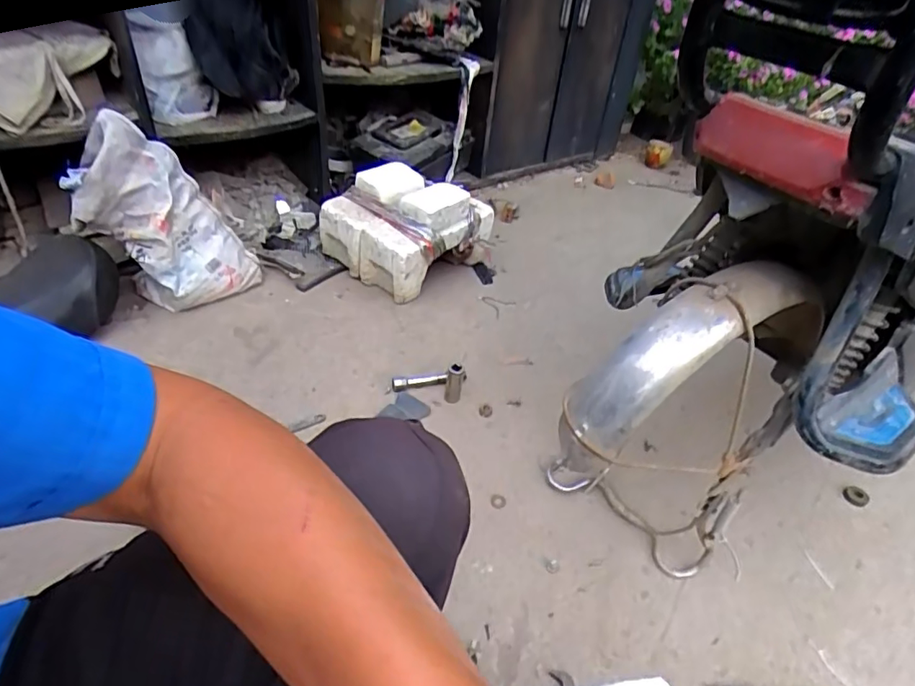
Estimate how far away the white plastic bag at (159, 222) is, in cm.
104.9
